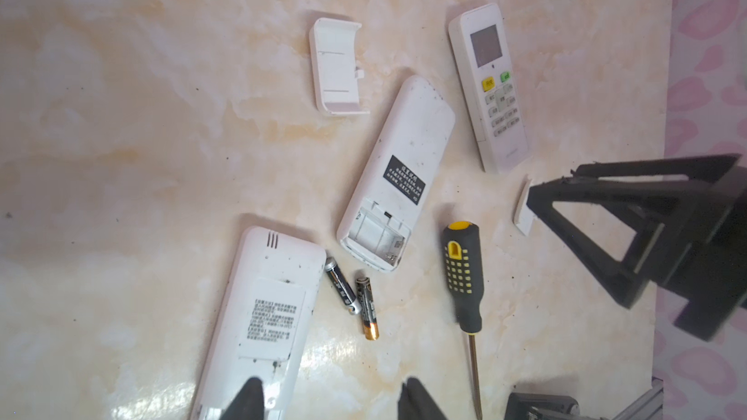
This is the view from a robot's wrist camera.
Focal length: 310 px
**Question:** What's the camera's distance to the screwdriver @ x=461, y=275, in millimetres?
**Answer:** Maybe 247 mm.

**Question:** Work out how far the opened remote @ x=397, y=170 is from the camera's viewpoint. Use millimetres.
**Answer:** The opened remote @ x=397, y=170 sits about 215 mm away.

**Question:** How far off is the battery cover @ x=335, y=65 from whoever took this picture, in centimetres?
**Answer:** The camera is 20.5 cm from the battery cover @ x=335, y=65.

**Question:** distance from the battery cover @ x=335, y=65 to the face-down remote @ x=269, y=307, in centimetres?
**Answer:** roughly 15.2 cm

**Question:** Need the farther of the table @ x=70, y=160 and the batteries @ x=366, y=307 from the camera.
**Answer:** The batteries, by depth.

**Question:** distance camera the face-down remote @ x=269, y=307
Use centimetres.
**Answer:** Depth: 17.7 cm.

